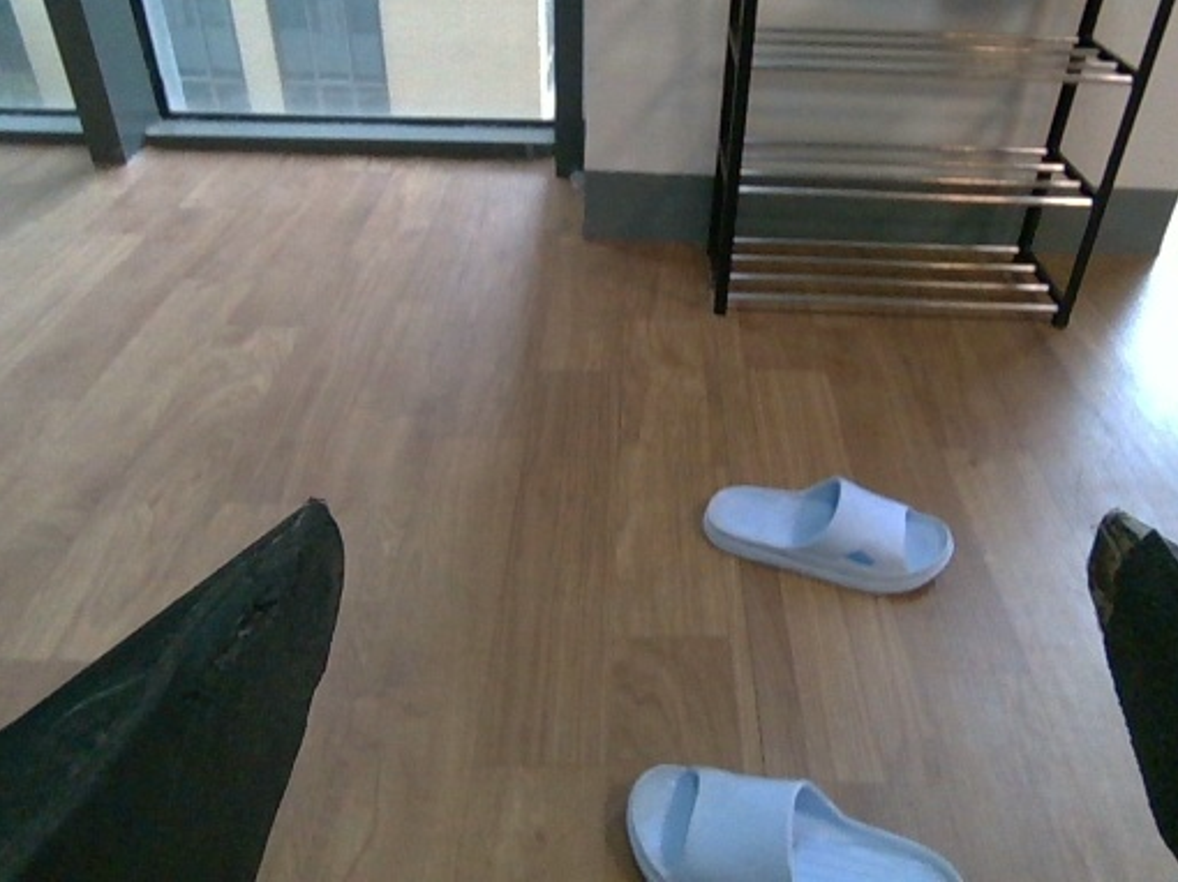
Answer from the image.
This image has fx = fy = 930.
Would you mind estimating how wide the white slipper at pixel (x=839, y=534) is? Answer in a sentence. Measured across, the white slipper at pixel (x=839, y=534) comes to 94 mm.
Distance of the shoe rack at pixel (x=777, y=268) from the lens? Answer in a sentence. The image puts the shoe rack at pixel (x=777, y=268) at a depth of 1348 mm.
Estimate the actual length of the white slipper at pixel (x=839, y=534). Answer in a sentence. The longest measurement of the white slipper at pixel (x=839, y=534) is around 220 mm.
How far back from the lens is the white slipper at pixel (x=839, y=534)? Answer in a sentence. In camera coordinates, the white slipper at pixel (x=839, y=534) has a depth of 826 mm.
